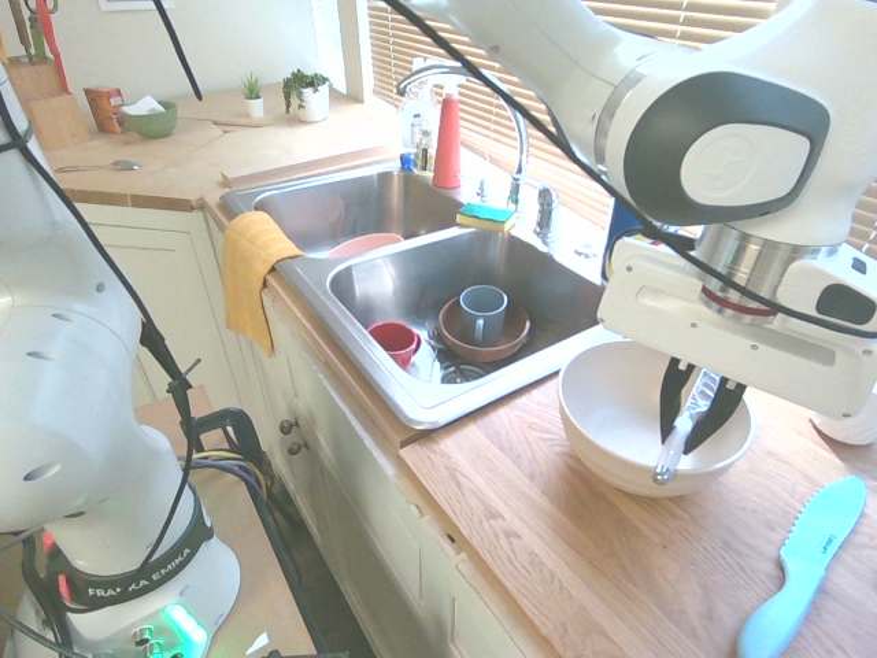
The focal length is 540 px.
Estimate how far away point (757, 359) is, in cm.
39.9
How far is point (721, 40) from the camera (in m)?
0.30
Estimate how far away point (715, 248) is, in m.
0.37
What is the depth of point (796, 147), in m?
0.29
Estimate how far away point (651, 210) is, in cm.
31.4
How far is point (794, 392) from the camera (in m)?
0.39
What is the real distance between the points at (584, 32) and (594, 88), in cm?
4.7
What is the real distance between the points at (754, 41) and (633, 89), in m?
0.06
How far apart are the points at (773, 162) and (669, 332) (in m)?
0.17
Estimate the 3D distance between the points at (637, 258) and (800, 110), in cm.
15.8
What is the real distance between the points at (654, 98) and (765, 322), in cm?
19.3
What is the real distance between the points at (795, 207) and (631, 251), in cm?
12.5
